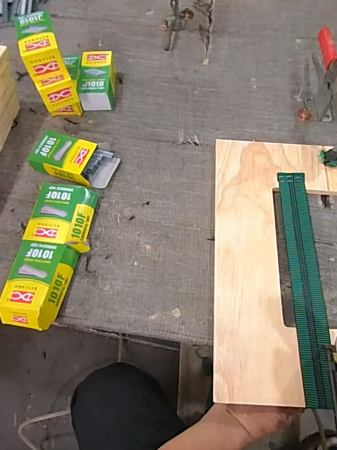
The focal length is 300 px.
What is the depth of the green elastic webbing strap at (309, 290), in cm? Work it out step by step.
Edges: (292, 172), (322, 408)
Real size ≈ 37.0 cm
Size in the image = √((322 - 292)² + (408 - 172)²) = 238 px
Depth = focal length × real size / size in the image = 300 × 37.0 / 238 = 46.6 cm
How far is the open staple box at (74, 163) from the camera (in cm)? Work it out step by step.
Edges: (33, 147), (114, 173)
Real size ≈ 16.0 cm
Size in the image = √((114 - 33)² + (173 - 147)²) = 85 px
Depth = focal length × real size / size in the image = 300 × 16.0 / 85 = 56.5 cm
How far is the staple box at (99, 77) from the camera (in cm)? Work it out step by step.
Edges: (96, 51), (96, 111)
Real size ≈ 12.9 cm
Size in the image = 111 - 51 = 60 px
Depth = focal length × real size / size in the image = 300 × 12.9 / 60 = 64.5 cm
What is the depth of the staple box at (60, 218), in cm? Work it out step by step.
Edges: (24, 233), (90, 248)
Real size ≈ 11.7 cm
Size in the image = √((90 - 24)² + (248 - 233)²) = 68 px
Depth = focal length × real size / size in the image = 300 × 11.7 / 68 = 51.6 cm
